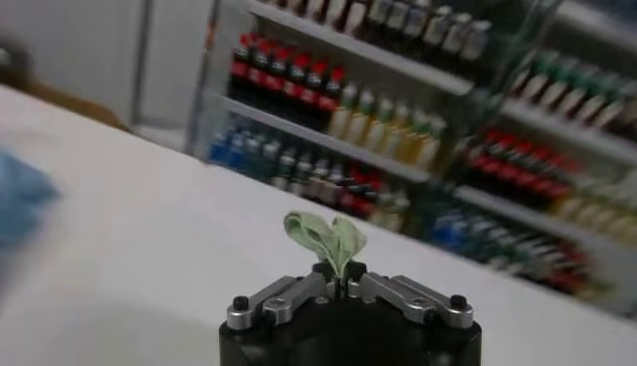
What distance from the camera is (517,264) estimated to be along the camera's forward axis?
1.334m
